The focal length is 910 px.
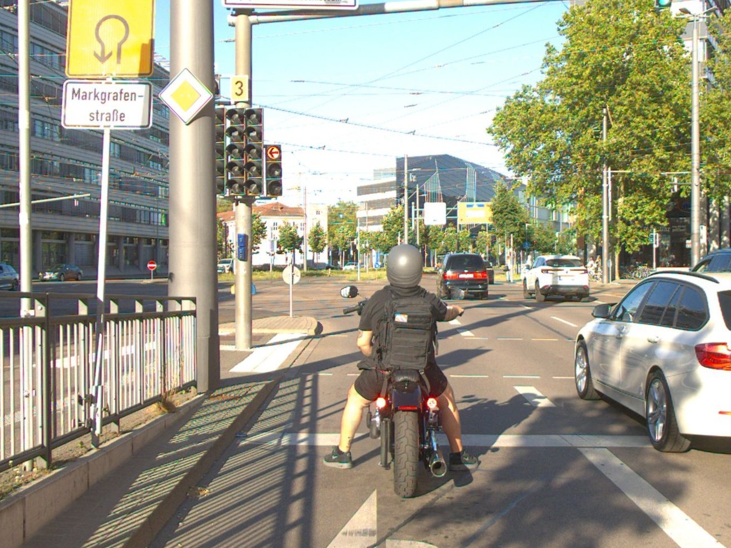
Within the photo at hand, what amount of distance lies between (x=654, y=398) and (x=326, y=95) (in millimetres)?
19965

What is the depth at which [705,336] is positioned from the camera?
690 centimetres

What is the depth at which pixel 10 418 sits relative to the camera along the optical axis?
15.6 ft

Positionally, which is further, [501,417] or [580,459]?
[501,417]

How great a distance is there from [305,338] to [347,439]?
10.5 meters

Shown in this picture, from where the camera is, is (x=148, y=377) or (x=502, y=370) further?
(x=502, y=370)

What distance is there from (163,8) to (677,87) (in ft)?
195

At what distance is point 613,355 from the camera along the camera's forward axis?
9.09 metres

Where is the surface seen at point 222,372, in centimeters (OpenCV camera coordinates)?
(-185, 121, 1194)

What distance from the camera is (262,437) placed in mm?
7895

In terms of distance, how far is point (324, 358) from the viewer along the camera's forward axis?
13868 mm

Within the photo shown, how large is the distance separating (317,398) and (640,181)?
60233mm

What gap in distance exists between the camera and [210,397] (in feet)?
30.5

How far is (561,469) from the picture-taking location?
6.83m

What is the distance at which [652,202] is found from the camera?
6520 centimetres

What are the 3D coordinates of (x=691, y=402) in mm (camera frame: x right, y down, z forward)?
(2516, 947, 6968)

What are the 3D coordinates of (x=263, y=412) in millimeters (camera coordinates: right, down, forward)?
(-1017, 1316, 9187)

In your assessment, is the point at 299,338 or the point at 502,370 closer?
the point at 502,370

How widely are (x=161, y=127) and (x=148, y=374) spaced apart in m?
2.15

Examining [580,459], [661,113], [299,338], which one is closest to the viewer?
[580,459]

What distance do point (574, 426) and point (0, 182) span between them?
7773cm

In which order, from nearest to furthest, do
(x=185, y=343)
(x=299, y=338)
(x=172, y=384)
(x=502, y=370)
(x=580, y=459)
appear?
(x=580, y=459)
(x=172, y=384)
(x=185, y=343)
(x=502, y=370)
(x=299, y=338)

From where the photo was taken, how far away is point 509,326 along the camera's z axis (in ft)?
67.3
